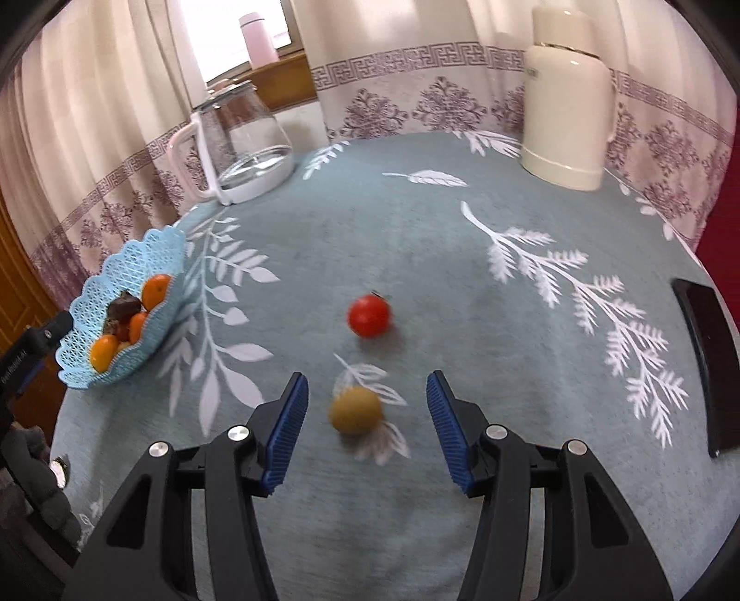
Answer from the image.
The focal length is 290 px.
How far into the scene is the point at (185, 446), counting from the camera? (in cm)
15.0
How far into the scene is the point at (306, 494), counting from the camera? (in cm)
12.4
How far into the scene is the point at (472, 162), counting from the camera? (in cm)
33.9
How far into the scene is the point at (272, 395), counting from the camera? (in cm)
17.0
How far into the scene is the point at (408, 462), counting from the camera? (in cm)
12.9
How far into the scene is the point at (170, 213), counting from the camera? (in cm)
66.8
Depth reading at the point at (138, 194)? (in cm)
54.9
